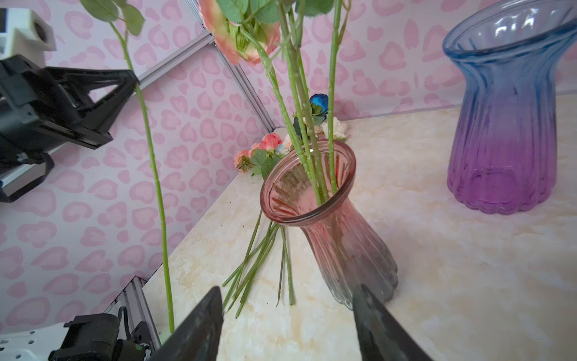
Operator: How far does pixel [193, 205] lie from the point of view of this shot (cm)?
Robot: 76.4 cm
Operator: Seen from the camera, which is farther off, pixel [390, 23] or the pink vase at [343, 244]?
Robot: pixel [390, 23]
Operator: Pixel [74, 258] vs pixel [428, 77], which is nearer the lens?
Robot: pixel [428, 77]
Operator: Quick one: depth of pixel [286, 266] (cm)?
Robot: 39.5 cm
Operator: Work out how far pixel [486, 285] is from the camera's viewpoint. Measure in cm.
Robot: 23.7 cm
